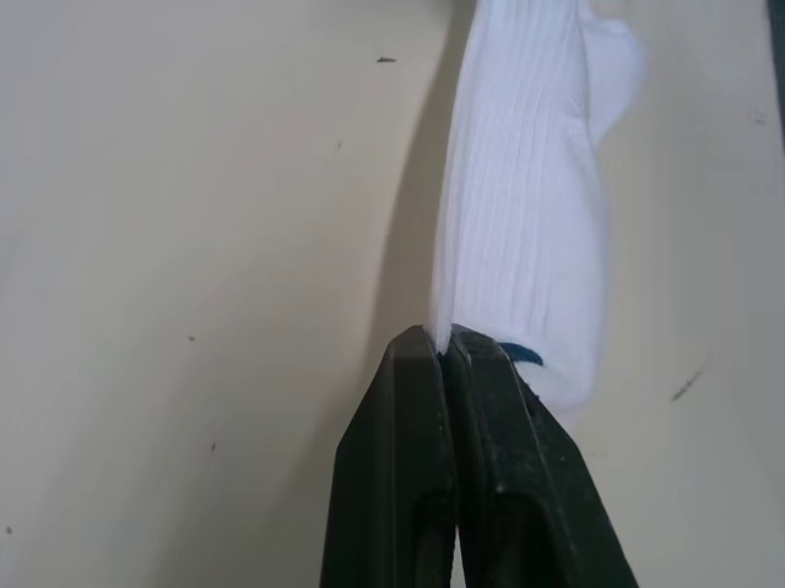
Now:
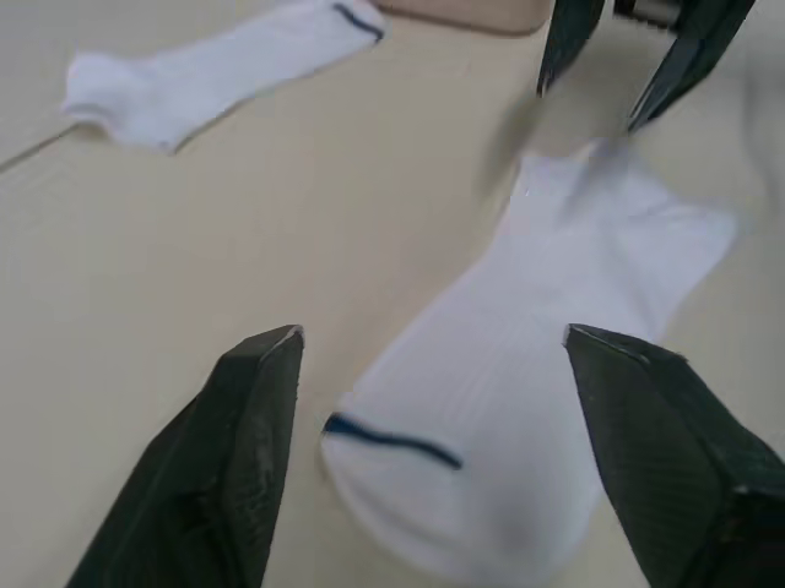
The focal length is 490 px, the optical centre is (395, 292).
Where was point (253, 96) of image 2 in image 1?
out of view
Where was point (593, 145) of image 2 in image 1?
out of view
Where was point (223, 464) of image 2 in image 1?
on the gripper
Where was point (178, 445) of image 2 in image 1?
on the gripper
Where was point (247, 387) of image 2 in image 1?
on the gripper
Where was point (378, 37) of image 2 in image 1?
out of view
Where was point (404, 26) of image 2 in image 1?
out of view
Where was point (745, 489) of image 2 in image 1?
on the gripper
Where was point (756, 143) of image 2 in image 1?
out of view
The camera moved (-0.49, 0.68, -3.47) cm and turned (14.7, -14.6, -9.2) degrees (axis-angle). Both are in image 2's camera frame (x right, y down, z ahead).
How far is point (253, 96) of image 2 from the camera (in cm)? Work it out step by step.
In image 1: out of view, so can't triangulate
Depth ≈ 29.0 cm
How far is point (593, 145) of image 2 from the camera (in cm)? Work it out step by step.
In image 1: out of view, so can't triangulate
Depth ≈ 25.2 cm
